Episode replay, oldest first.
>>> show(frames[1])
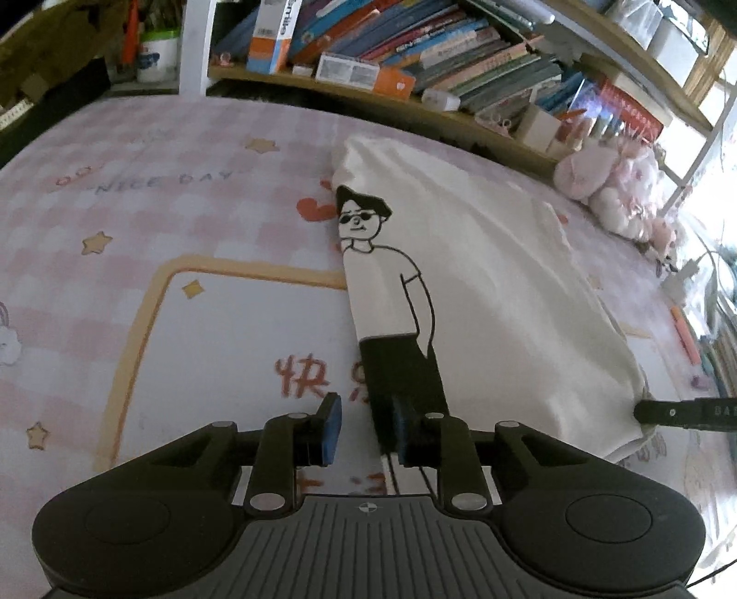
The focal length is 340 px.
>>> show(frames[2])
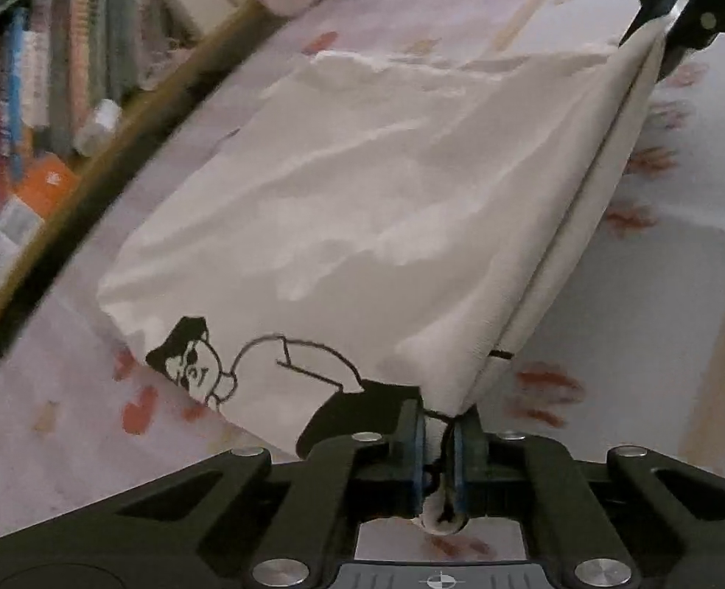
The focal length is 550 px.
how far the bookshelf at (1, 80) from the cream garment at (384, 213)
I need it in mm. 467 millimeters
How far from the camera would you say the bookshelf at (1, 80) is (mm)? 448 millimeters
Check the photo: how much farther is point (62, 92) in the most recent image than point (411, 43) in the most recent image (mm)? 124 millimeters
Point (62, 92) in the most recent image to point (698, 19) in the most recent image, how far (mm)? 588 millimeters
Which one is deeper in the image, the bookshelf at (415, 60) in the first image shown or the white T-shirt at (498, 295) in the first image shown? the bookshelf
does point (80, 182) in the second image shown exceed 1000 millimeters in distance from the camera no
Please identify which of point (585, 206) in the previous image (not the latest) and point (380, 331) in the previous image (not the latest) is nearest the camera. point (380, 331) in the previous image (not the latest)
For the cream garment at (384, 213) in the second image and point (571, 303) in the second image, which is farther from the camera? the cream garment at (384, 213) in the second image
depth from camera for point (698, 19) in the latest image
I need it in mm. 162 millimeters
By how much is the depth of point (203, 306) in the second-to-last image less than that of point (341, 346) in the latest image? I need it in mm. 45 millimeters
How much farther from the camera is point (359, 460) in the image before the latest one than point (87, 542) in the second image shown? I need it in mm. 90 millimeters
